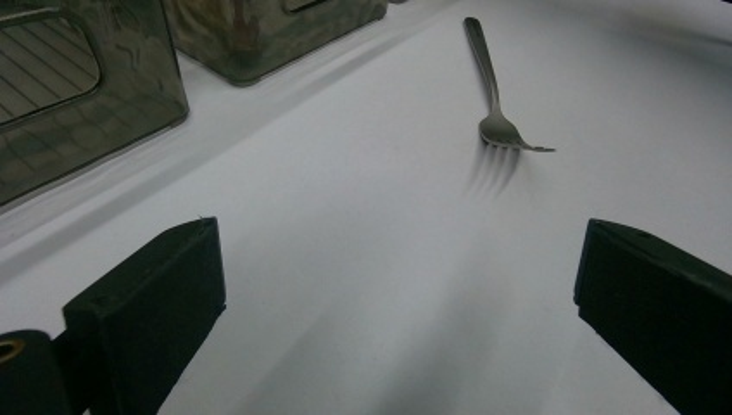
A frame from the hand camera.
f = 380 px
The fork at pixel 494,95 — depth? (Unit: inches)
9.5 inches, roughly.
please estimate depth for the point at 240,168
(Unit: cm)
The depth is 17.6 centimetres.
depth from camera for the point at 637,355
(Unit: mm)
Approximately 72 millimetres.
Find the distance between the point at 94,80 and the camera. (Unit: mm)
About 146 millimetres from the camera.
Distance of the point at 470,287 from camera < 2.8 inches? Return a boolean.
False
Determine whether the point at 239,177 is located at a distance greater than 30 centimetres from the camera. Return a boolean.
False
